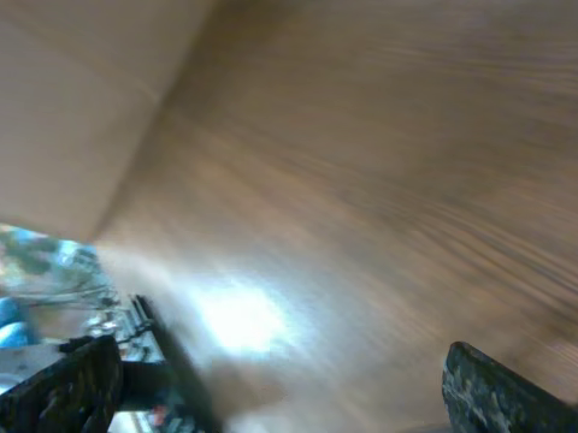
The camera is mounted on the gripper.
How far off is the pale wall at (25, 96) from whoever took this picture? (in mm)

773

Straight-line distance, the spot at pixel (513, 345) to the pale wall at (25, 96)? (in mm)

911

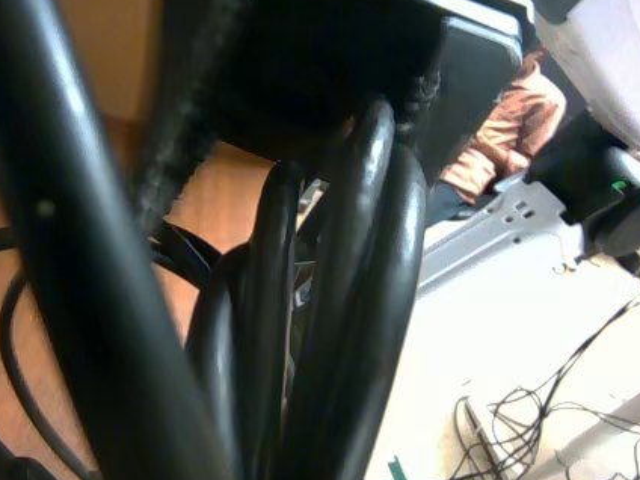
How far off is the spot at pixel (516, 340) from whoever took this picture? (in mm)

2236

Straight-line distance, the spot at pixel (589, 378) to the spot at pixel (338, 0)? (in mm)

1713

